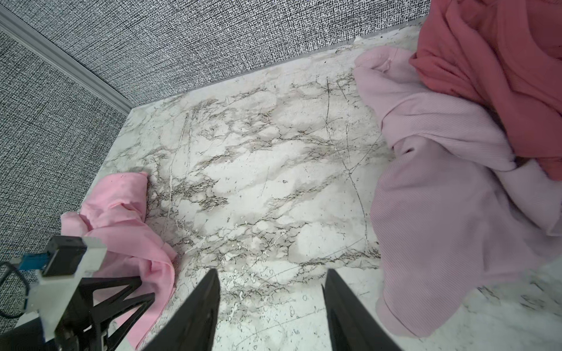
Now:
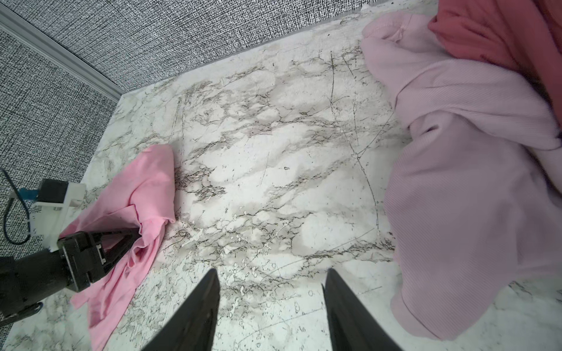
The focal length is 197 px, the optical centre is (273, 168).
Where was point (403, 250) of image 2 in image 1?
[385, 257]
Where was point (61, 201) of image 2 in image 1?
moved
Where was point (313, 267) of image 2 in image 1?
[308, 273]
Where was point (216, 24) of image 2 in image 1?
[223, 49]
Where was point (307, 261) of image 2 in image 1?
[302, 267]
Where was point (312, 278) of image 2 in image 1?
[307, 284]
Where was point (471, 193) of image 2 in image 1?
[443, 207]
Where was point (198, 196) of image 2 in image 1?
[201, 206]
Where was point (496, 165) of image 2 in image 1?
[464, 183]
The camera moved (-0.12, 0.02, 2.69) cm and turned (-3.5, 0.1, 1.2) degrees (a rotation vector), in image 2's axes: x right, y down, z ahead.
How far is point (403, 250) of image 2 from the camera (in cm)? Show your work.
In image 1: (385, 257)
Lens distortion: small
With the camera's turn undone = (385, 257) rotated by (3.5, -0.1, -1.2) degrees = (383, 241)
Disparity in x = 383 - 403 = -20 px
Pixels from centre = 383 - 273 = 110 px
Depth = (focal length * move right - pixels from centre * move ahead) / disparity = (197 * (-0.12) - 110 * 2.69) / (-20) = (-23.64 - 295.9) / (-20) = -319.54 / (-20) = 16.0 cm
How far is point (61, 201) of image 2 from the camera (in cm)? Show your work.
In image 1: it moved, so can't triangulate
Estimated depth ~ 27.4 cm
